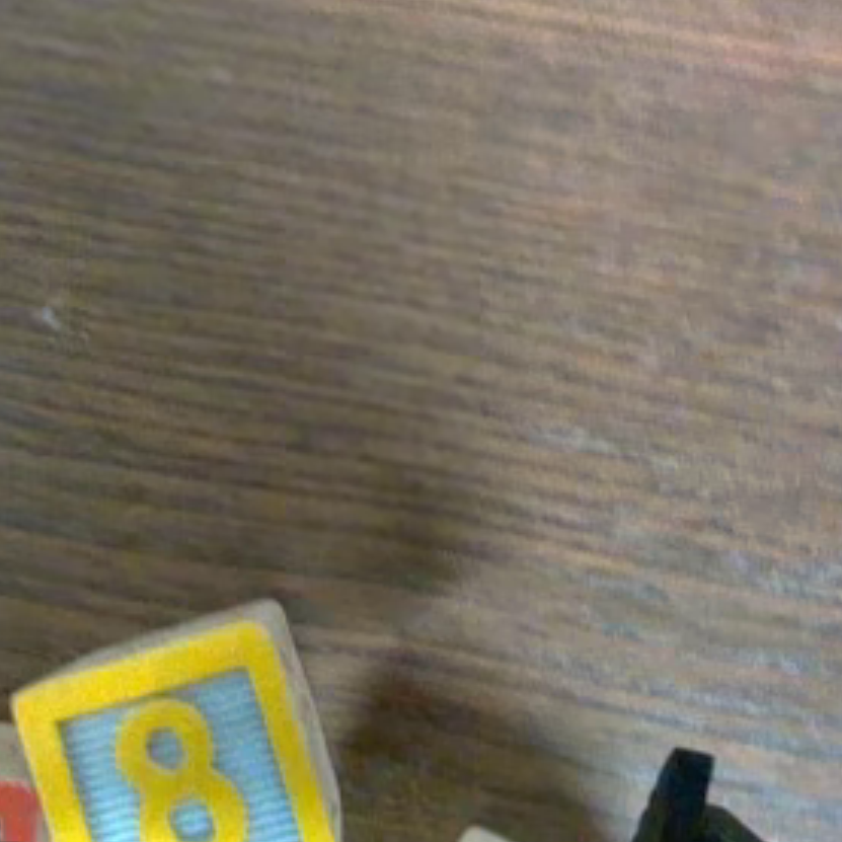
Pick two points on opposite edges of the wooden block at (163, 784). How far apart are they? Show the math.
Actual span ~ 3.1 cm
Opposite edges: (49, 820), (319, 737)
Span in pixels = sqrt((319 - 49)**2 + (820 - 737)**2) = 282 px
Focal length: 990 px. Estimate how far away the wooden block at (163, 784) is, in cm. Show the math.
Distance from the camera = focal length * actual span / span in pixels = 990 * 3.1 / 282 = 10.9 cm
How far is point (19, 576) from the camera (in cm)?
14.3
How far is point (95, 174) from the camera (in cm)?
14.3
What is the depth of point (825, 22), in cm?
13.8
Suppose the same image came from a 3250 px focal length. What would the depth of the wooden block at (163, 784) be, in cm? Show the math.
Distance from the camera = focal length * actual span / span in pixels = 3250 * 3.1 / 282 = 35.7 cm
